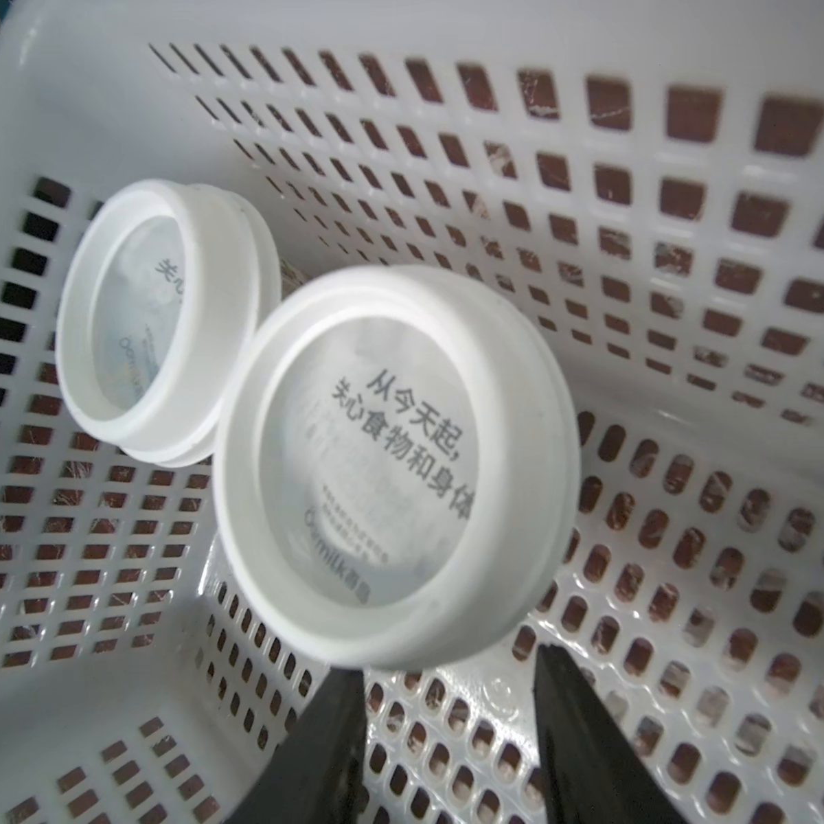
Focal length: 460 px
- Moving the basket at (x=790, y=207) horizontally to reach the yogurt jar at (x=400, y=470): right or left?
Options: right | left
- left
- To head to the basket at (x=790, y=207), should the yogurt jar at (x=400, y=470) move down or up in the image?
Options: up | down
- up
